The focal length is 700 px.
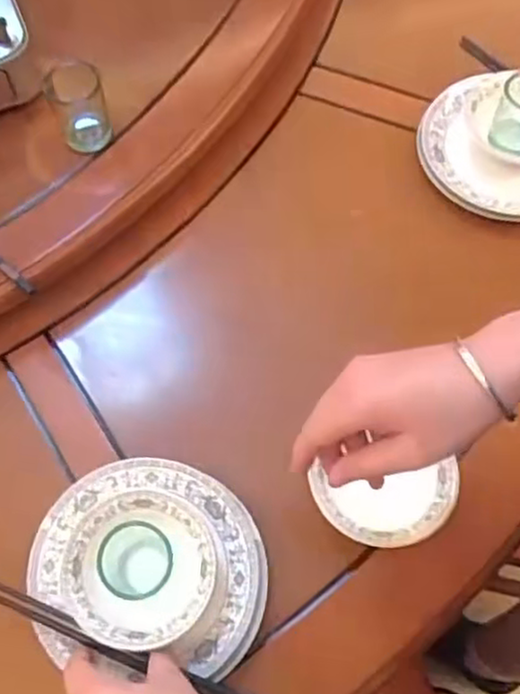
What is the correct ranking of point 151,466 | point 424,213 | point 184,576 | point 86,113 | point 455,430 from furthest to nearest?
point 424,213
point 86,113
point 151,466
point 184,576
point 455,430

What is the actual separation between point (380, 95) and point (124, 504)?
1.616ft

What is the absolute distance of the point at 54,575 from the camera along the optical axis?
1.718 feet

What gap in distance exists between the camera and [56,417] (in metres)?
0.642

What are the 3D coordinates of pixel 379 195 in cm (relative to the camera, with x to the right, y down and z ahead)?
(11.7, -15.0, 70.7)

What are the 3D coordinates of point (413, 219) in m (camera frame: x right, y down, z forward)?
(0.148, -0.124, 0.695)

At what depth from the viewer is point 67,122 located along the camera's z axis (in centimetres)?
61.3

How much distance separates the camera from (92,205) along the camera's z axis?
66.0 cm

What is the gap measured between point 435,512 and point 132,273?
34.0cm

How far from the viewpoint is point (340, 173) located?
28.24 inches

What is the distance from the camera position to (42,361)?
2.067 feet

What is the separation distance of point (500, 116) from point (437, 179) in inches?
3.22

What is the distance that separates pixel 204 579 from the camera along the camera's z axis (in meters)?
0.498

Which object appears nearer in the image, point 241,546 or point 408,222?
point 241,546

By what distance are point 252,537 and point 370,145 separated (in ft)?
1.350

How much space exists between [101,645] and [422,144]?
52.9cm

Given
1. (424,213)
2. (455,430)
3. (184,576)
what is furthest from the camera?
(424,213)

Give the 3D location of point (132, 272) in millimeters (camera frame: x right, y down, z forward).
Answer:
(-122, -71, 659)

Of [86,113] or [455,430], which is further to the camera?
[86,113]

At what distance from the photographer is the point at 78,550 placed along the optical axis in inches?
19.74

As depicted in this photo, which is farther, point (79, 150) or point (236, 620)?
point (79, 150)

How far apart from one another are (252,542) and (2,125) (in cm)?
42.9

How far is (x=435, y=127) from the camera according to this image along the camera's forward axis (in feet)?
2.291
